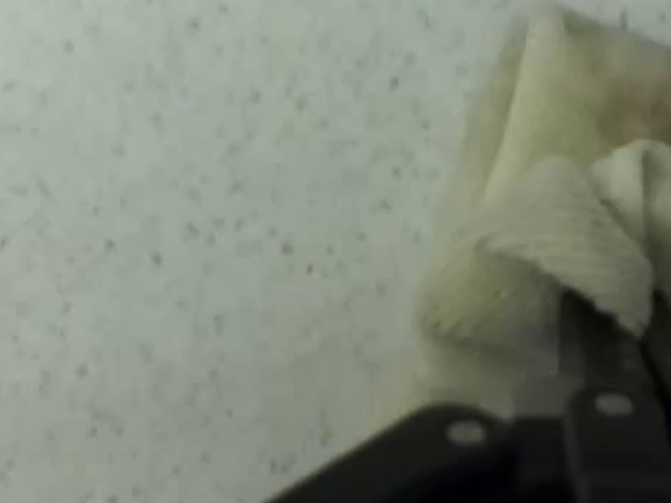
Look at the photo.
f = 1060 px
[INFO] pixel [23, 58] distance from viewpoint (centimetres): 21.8
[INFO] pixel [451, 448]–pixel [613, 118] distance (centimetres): 11.3
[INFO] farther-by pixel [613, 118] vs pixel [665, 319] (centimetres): 5.7
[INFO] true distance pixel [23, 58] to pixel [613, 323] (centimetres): 13.2
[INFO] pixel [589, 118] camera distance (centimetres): 20.9
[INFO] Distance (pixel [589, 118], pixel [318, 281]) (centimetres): 6.6
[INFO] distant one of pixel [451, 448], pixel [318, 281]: pixel [318, 281]
